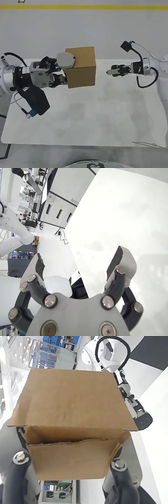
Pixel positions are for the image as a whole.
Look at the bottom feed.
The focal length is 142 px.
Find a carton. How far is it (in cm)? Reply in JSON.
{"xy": [70, 411], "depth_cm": 9.7}
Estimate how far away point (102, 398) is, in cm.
10.9
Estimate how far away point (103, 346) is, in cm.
37.5
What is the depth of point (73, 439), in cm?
9.7
